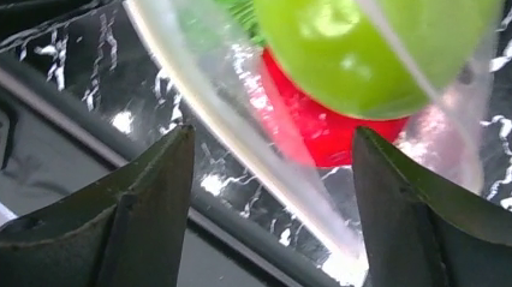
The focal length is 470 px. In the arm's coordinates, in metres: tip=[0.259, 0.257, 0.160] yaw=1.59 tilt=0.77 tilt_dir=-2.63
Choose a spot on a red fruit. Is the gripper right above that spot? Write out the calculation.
Red fruit: pixel (314, 136)
Going straight down, the gripper lands at: (318, 103)
Gap right in the picture ≈ -0.003 m
Gap up in the picture ≈ -0.015 m
Picture right, in the arm's axes = (cos(yaw), sin(yaw)) = (cos(1.59), sin(1.59)) = (-0.019, 1.000)
Picture up, in the arm's axes = (-sin(yaw), cos(yaw)) = (-1.000, -0.019)
Move = gap right × picture right + gap up × picture up = -0.003 × (-0.019, 1.000) + (-0.015) × (-1.000, -0.019) = (0.015, -0.003) m
Target = tip + move = (0.259, 0.257) + (0.015, -0.003) = (0.274, 0.254) m
Distance to move = √(0.015² + (-0.003)²) = 0.015 m
Lined up (within 0.02 m)? 0.015 < 0.02, so yes
